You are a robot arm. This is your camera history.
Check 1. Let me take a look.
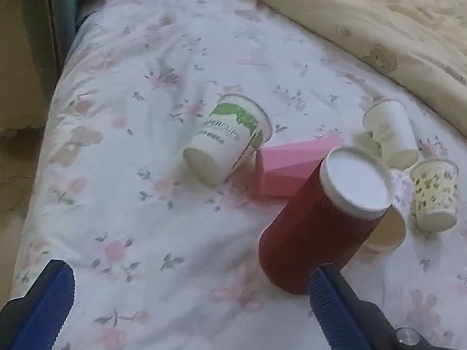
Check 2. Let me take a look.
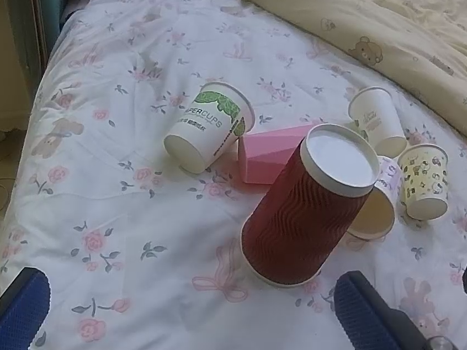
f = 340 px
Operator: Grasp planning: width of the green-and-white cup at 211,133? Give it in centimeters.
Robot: About 5.6 cm.
